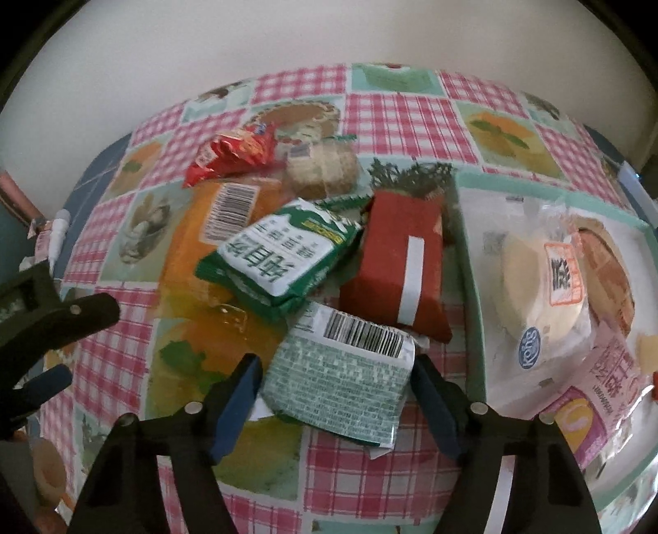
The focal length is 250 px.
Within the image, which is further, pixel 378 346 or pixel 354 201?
pixel 354 201

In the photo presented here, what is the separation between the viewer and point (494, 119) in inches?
7.62

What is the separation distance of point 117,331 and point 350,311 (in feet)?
0.61

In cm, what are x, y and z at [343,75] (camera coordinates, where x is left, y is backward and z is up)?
(-1.3, -23.1, 26.7)

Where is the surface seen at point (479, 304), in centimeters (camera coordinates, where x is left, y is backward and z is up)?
(-6.3, -9.6, -0.7)

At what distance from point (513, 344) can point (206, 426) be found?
124 mm

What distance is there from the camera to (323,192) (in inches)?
6.18

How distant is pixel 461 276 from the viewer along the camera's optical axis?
0.13 metres

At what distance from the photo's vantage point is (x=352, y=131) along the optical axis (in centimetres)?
19.8

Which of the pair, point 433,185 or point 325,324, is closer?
point 325,324

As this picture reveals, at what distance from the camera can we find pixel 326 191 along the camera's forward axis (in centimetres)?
15.6

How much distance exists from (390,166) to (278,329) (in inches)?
5.65

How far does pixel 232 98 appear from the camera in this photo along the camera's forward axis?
0.25 m

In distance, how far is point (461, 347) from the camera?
0.12 meters

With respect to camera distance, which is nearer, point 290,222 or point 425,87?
point 290,222

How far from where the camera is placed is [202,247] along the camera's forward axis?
120 millimetres

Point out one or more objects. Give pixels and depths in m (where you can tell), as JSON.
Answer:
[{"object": "barcode", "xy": [364, 334], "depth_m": 0.102}, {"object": "pink packet", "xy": [605, 386]}, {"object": "red crinkled packet", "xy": [230, 158], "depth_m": 0.161}, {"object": "wrapped round bun", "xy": [539, 288], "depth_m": 0.082}, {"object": "red box", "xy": [395, 267], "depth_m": 0.113}, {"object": "orange bread pack", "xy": [198, 247], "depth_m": 0.121}]

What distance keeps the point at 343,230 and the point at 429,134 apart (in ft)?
0.51
